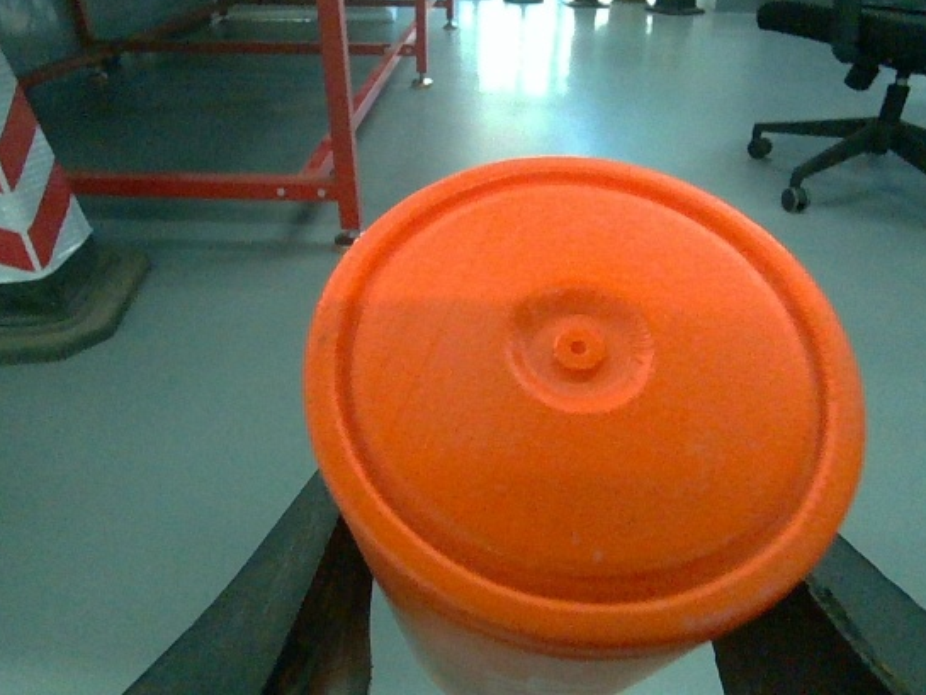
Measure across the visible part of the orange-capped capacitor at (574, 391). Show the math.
Physical size ≈ 4.8 cm
Endpoints: (458, 173), (708, 639)
Size in the image = √((708 − 458)² + (639 − 173)²) = 529 px
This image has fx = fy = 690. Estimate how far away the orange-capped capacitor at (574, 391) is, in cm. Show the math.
Depth = focal length × physical size ÷ size in the image = 690 × 4.8 ÷ 529 = 6.3 cm
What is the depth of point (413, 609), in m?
0.064
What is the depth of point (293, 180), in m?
1.399
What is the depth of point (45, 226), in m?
1.132
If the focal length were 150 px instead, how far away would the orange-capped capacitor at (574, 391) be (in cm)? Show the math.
Depth = focal length × physical size ÷ size in the image = 150 × 4.8 ÷ 529 = 1.4 cm
